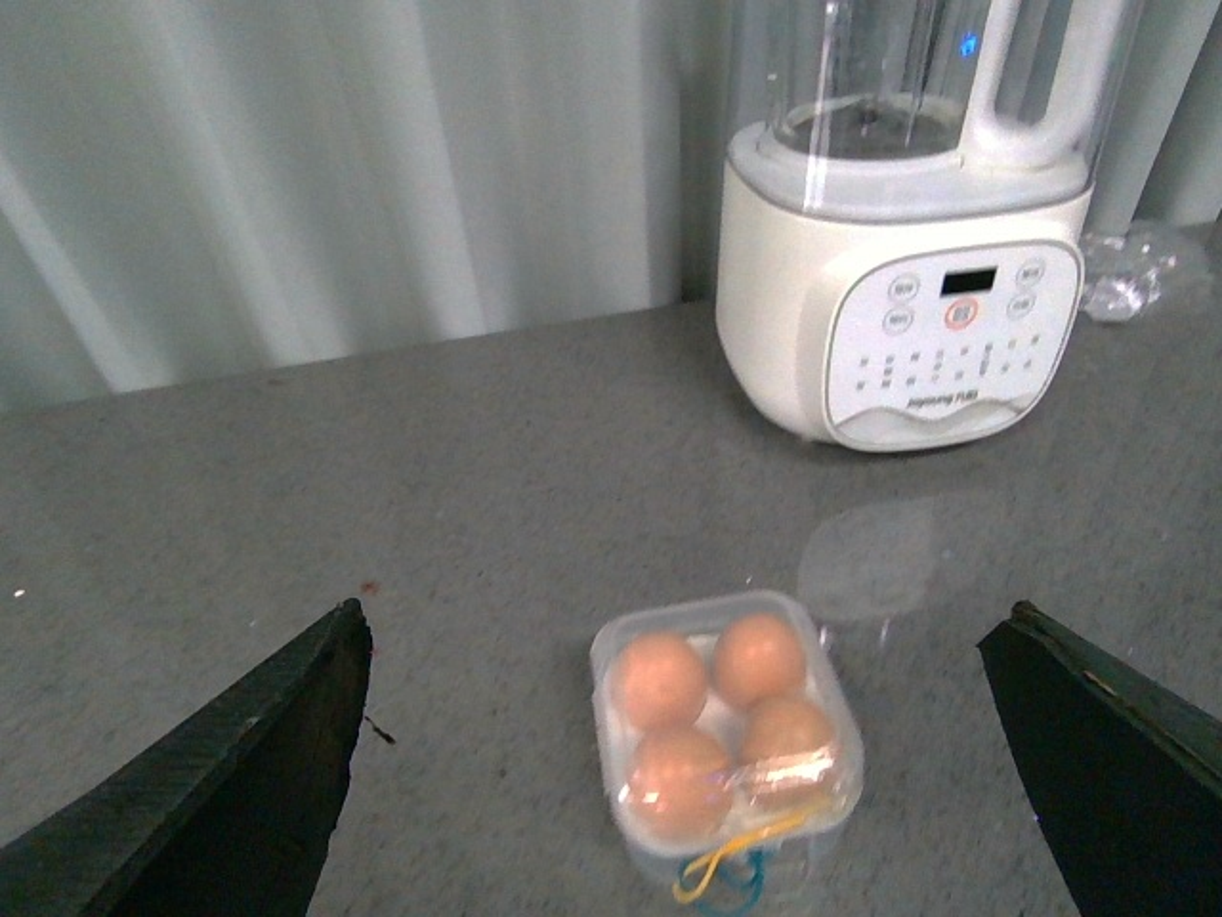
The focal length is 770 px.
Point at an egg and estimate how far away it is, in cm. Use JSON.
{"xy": [757, 658], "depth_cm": 32.0}
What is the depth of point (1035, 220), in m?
0.40
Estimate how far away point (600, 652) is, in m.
0.33
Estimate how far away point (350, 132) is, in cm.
56.5
